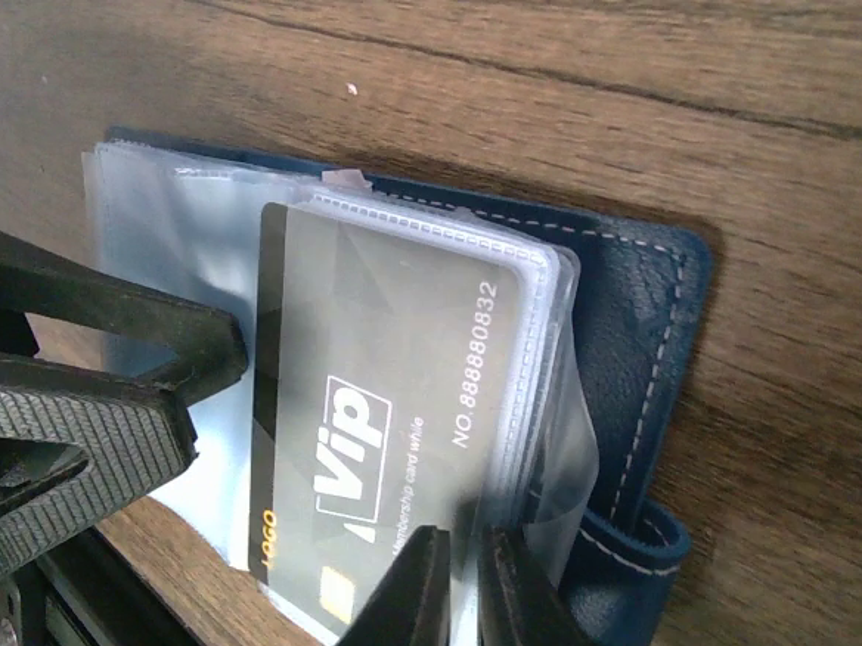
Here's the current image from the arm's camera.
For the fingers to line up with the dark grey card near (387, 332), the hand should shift 1.3 cm left.
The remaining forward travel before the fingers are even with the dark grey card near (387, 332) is 1.8 cm.
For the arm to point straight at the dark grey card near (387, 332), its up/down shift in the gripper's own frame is 3.3 cm up.
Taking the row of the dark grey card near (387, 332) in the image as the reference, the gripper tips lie below it.
